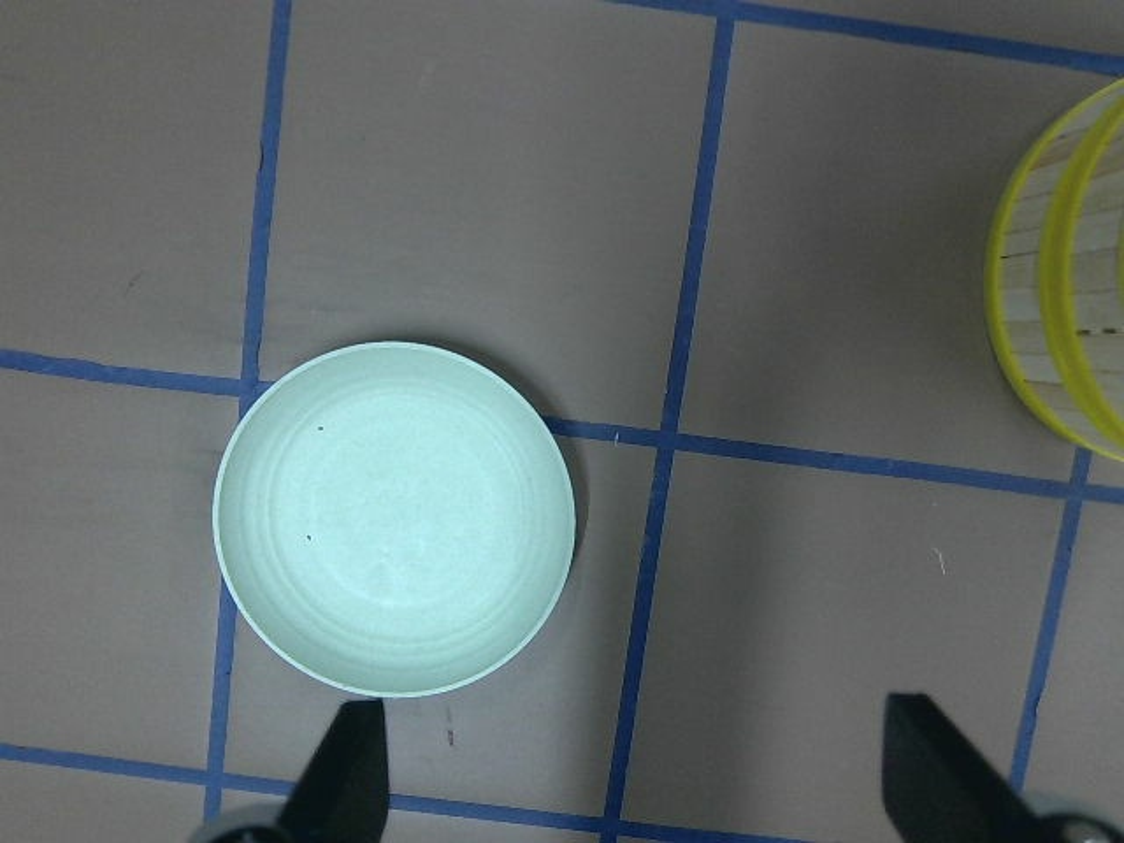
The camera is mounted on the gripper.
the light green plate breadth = 202 millimeters
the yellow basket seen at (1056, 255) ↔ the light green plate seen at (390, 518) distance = 380 millimeters
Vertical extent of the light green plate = 22 millimeters
